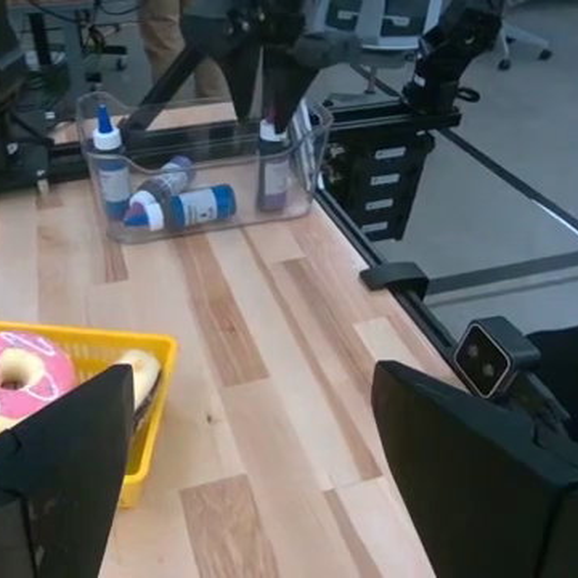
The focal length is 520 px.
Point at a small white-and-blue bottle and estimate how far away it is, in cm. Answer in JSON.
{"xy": [114, 174], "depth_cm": 51.0}
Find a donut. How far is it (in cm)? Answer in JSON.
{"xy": [7, 374], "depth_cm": 34.1}
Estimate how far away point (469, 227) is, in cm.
209.4
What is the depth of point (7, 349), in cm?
34.7
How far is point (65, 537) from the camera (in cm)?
6.9
